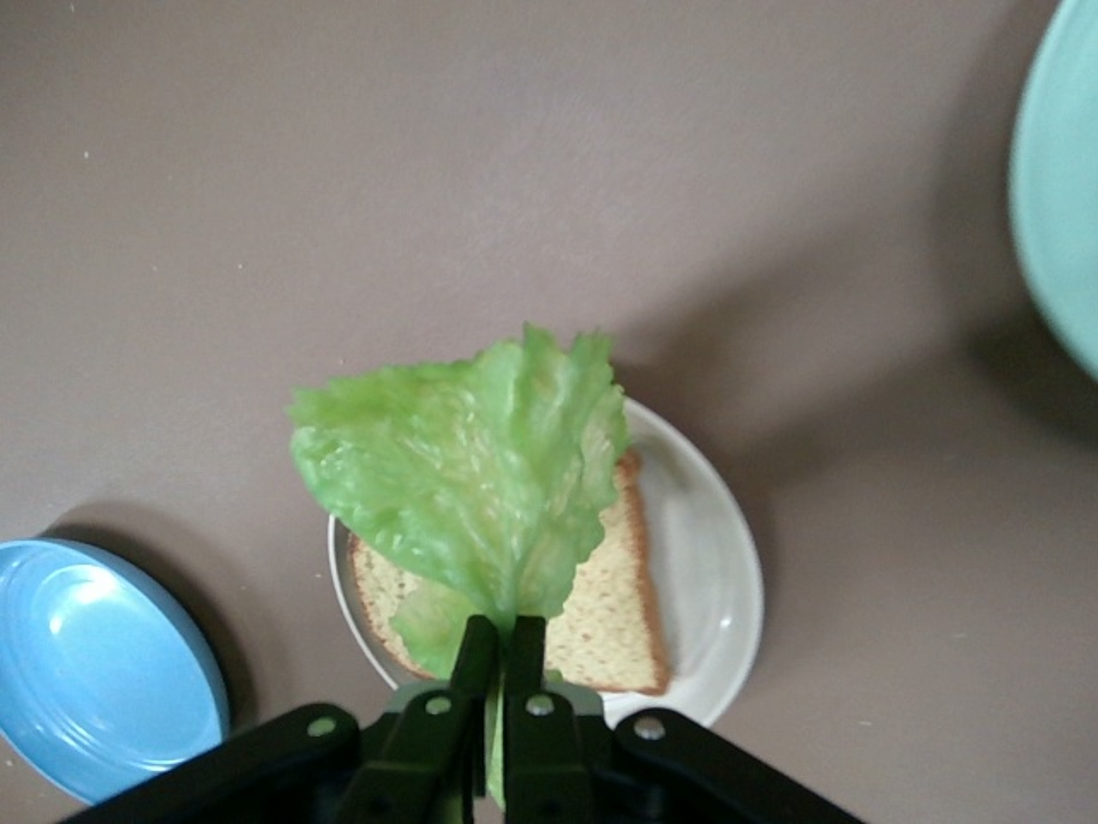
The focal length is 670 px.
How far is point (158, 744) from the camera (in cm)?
42.9
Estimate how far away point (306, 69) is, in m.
0.28
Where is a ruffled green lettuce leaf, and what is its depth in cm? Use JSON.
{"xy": [472, 472], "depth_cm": 14.8}
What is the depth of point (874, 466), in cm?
26.4
